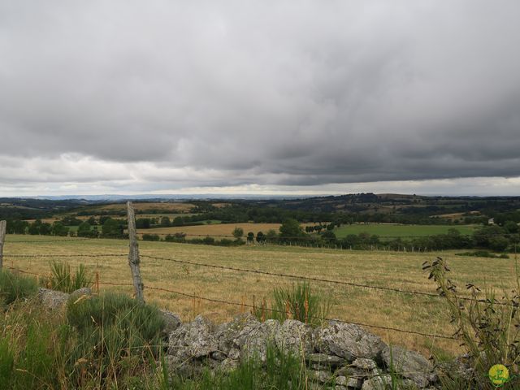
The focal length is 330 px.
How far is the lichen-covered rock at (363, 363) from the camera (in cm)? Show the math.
Endpoints: (352, 361), (376, 366)
True size ≈ 28.3 cm
Size in the image = √((376 − 352)² + (366 − 361)²) = 25 px
Depth = focal length × true size / size in the image = 330 × 28.3 / 25 = 373.6 cm
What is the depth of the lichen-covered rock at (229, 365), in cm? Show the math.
Endpoints: (219, 365), (238, 365)
True size ≈ 20.9 cm
Size in the image = 238 − 219 = 19 px
Depth = focal length × true size / size in the image = 330 × 20.9 / 19 = 363.0 cm
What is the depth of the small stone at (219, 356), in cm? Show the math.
Endpoints: (212, 353), (225, 359)
True size ≈ 19.0 cm
Size in the image = √((225 − 212)² + (359 − 353)²) = 14 px
Depth = focal length × true size / size in the image = 330 × 19.0 / 14 = 447.9 cm
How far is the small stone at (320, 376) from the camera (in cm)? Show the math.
Endpoints: (308, 376), (332, 377)
True size ≈ 24.0 cm
Size in the image = √((332 − 308)² + (377 − 376)²) = 24 px
Depth = focal length × true size / size in the image = 330 × 24.0 / 24 = 330.0 cm
